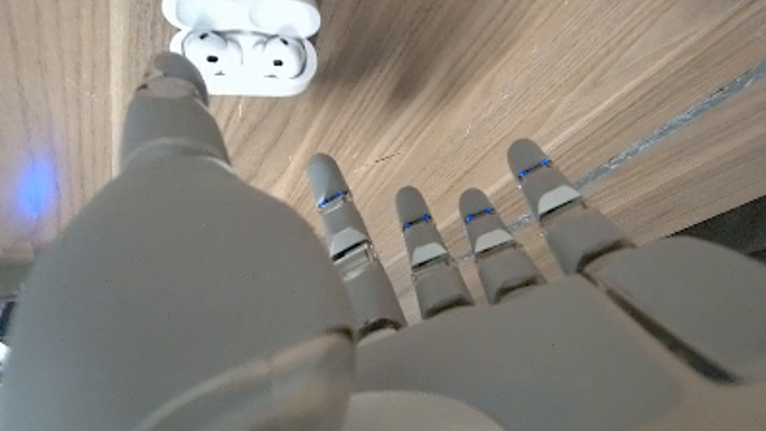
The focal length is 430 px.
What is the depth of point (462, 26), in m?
0.21
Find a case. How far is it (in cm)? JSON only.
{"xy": [242, 33], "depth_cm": 17.6}
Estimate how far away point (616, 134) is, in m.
0.32
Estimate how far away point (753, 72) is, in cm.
27.4
